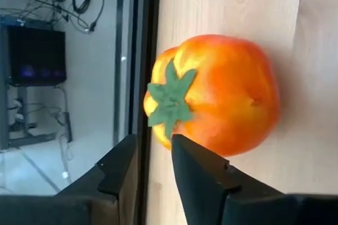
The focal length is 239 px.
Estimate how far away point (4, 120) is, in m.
2.24
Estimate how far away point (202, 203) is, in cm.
7.8
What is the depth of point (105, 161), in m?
0.08
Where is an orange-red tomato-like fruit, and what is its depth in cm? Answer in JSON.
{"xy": [215, 91], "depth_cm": 11.7}
